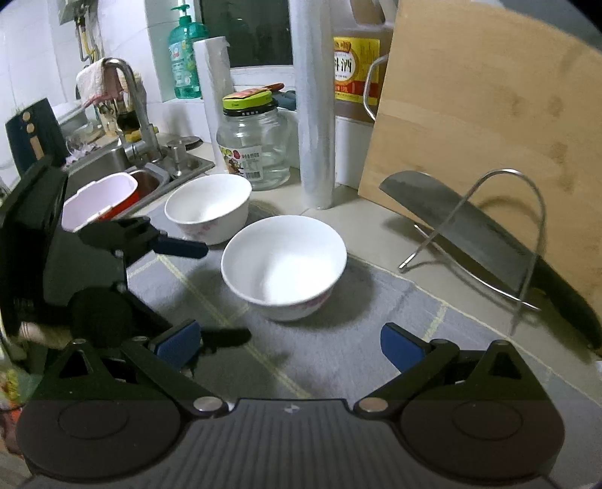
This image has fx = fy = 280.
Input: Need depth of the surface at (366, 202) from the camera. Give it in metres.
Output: 0.387 metres
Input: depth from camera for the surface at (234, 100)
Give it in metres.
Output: 0.333 metres
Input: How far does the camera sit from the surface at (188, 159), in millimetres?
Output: 540 millimetres
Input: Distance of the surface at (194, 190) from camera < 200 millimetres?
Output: no
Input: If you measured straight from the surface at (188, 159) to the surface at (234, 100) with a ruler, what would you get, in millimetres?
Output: 251 millimetres
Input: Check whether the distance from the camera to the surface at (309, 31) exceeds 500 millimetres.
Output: no
